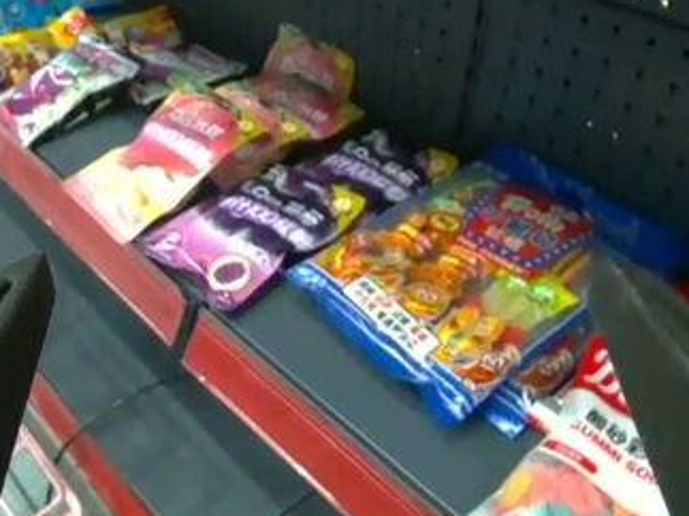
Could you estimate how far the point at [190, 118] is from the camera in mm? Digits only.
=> 620
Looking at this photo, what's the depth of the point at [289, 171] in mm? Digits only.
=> 606
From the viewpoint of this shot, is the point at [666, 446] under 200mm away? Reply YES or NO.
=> YES
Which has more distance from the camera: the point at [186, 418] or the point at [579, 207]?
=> point at [186, 418]
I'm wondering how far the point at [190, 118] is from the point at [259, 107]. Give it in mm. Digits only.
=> 68
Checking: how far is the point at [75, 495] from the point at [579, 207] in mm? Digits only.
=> 626
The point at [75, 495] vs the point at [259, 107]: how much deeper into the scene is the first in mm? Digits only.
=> 128
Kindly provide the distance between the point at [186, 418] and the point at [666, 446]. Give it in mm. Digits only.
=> 856
